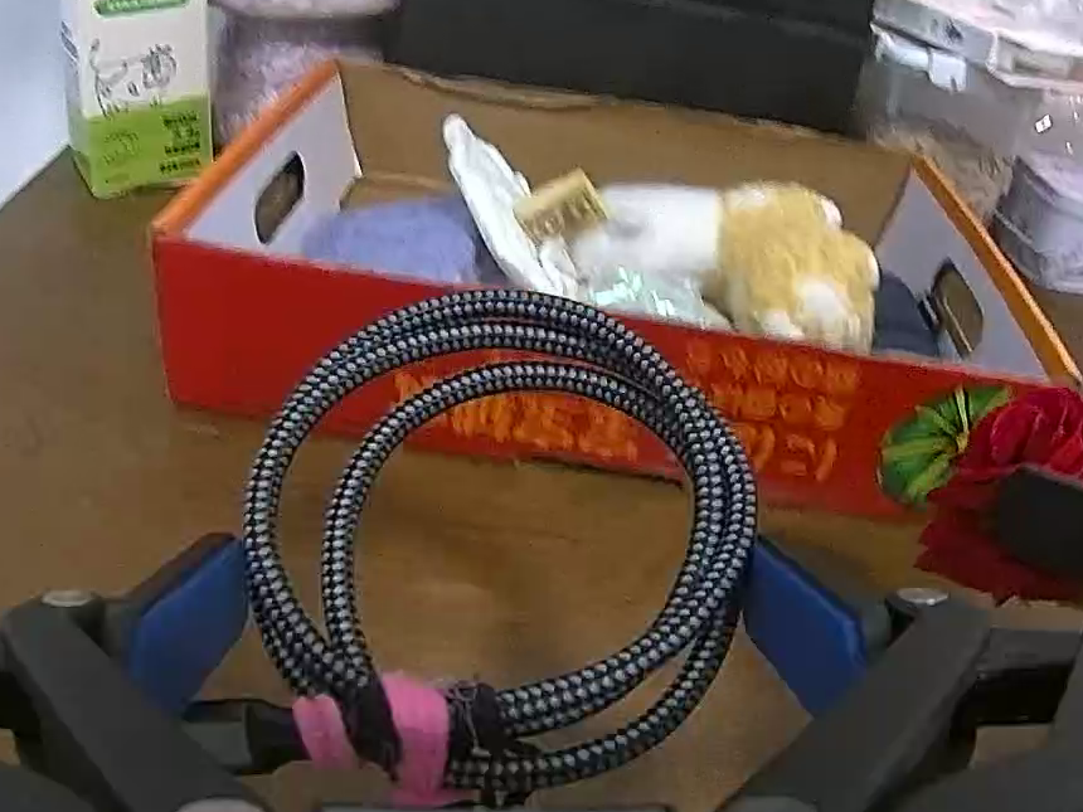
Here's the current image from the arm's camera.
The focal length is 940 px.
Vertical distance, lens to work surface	210 millimetres.
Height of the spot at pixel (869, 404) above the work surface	50 millimetres.
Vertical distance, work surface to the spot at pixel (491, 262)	49 millimetres.
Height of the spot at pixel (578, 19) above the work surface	105 millimetres.
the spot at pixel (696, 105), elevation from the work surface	67 millimetres.
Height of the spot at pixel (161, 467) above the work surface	0 millimetres.
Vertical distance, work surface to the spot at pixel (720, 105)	70 millimetres.
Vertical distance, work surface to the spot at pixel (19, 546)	0 millimetres.
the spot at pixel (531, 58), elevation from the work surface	80 millimetres.
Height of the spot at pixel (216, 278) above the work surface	60 millimetres.
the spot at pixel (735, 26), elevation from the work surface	114 millimetres.
